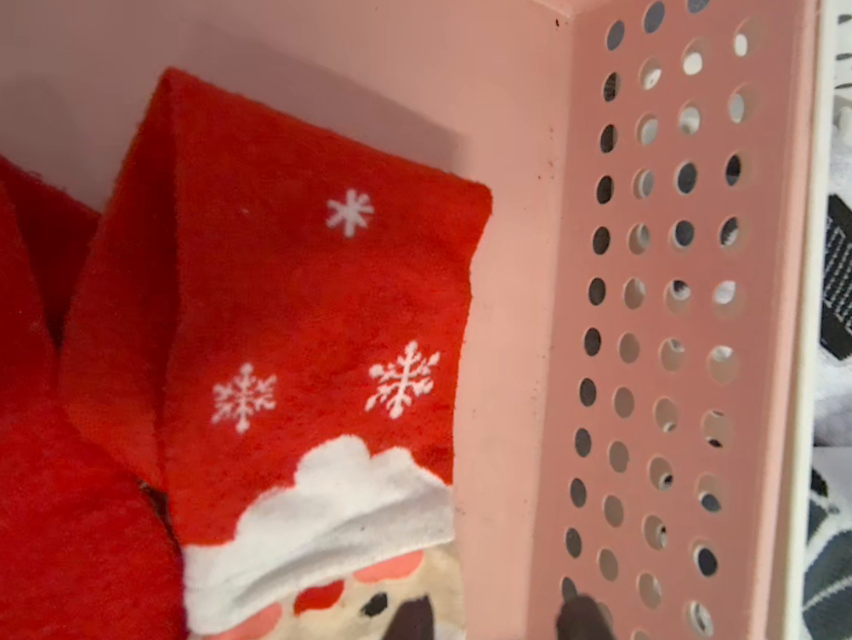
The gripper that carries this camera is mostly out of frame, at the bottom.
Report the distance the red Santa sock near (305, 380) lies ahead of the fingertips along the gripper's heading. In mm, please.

Looks like 57 millimetres.

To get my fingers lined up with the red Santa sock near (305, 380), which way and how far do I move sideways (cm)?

4.4 centimetres to the left to line up with the red Santa sock near (305, 380).

